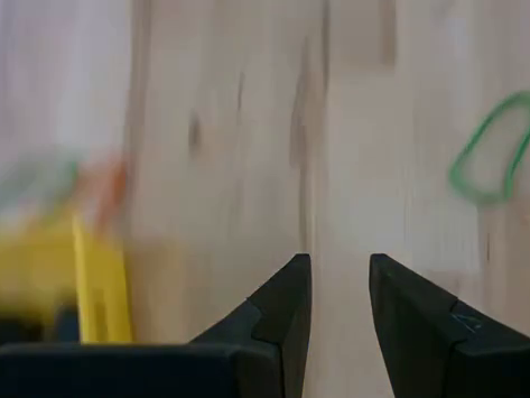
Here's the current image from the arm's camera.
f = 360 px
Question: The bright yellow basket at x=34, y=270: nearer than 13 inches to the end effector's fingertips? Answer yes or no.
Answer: yes

